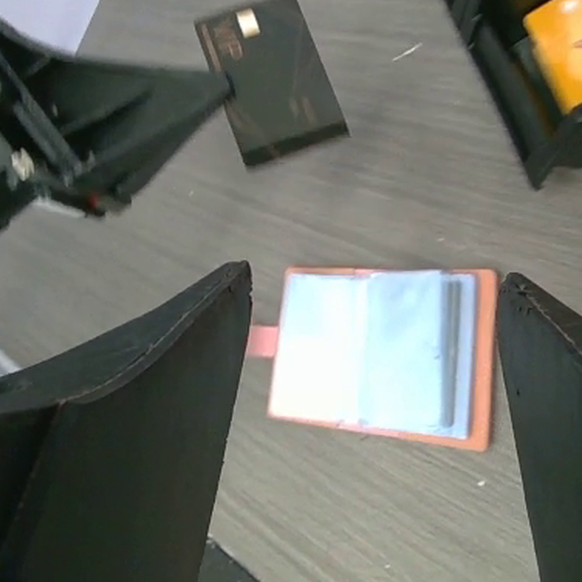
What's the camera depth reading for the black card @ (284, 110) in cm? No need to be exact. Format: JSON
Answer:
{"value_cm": 29}
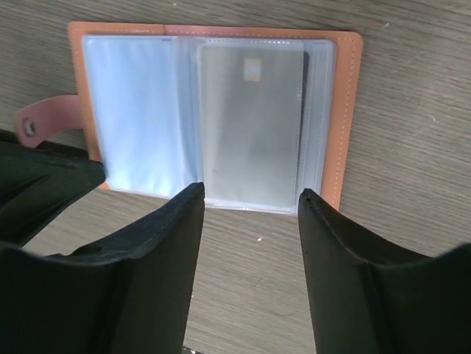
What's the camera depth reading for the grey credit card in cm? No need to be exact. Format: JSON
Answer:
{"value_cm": 16}
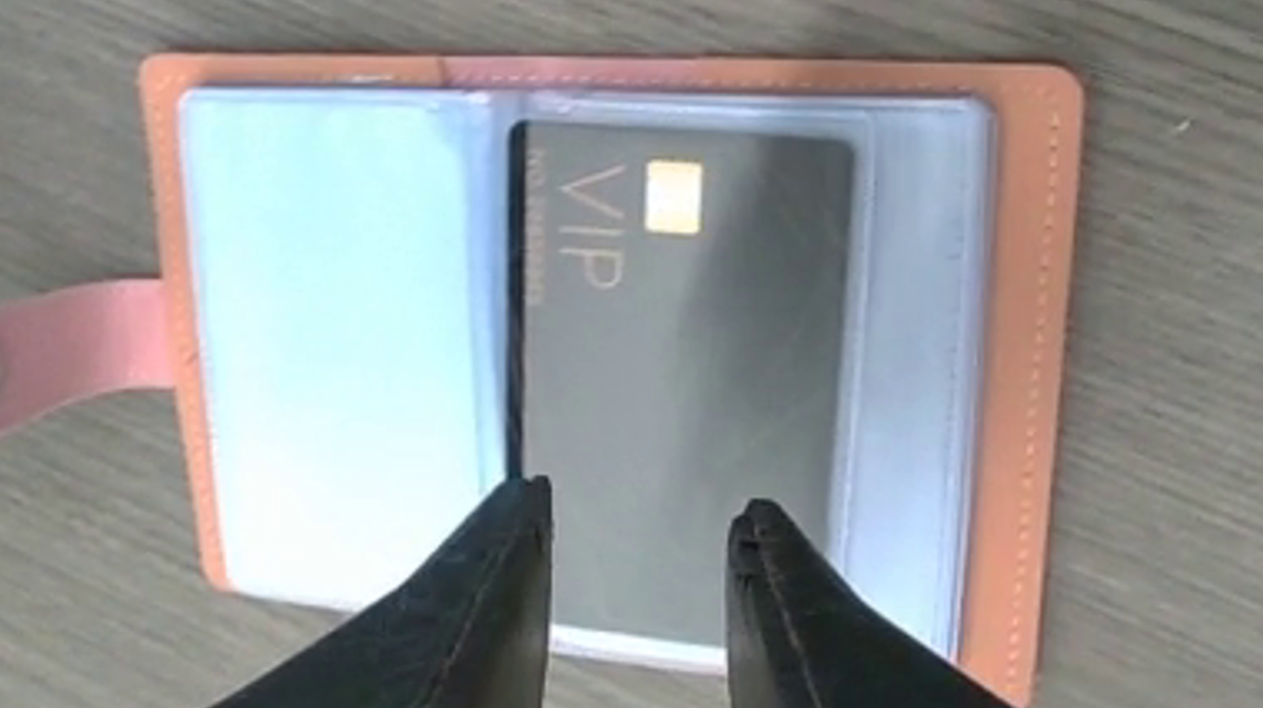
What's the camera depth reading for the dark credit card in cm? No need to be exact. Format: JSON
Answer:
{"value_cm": 20}
